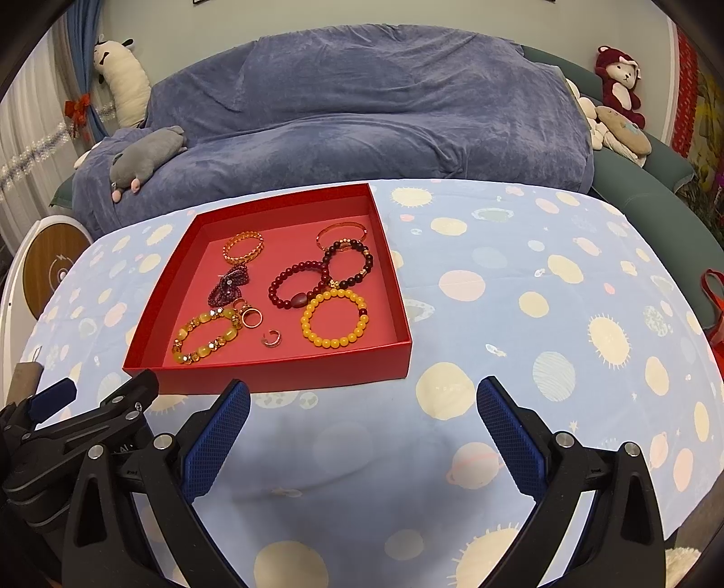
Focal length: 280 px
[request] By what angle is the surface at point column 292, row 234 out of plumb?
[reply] Around 88°
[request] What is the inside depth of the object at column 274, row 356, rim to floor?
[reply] Around 49 mm
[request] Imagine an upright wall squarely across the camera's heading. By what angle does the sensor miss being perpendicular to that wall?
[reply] Around 43°
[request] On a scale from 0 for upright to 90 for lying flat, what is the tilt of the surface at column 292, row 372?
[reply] Around 2°
